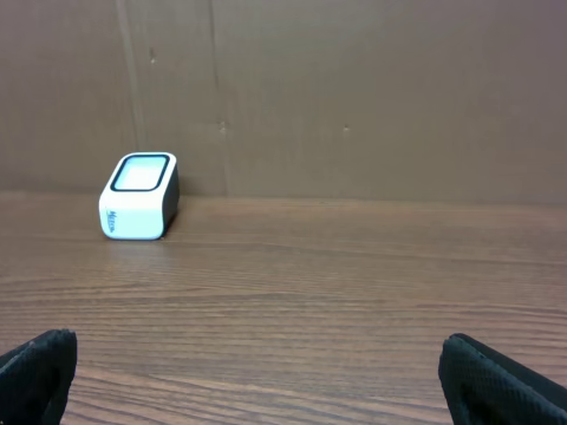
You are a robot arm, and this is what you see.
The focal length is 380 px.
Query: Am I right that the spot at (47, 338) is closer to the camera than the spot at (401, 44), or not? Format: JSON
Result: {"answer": true}
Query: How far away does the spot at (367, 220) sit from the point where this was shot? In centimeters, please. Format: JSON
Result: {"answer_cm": 56.8}
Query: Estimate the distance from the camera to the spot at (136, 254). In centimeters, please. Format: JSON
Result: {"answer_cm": 48.6}
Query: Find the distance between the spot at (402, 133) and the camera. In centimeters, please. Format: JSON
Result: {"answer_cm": 58.0}
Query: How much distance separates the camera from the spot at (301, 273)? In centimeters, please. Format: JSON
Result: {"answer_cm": 44.6}
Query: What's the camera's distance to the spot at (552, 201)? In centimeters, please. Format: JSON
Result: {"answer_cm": 59.7}
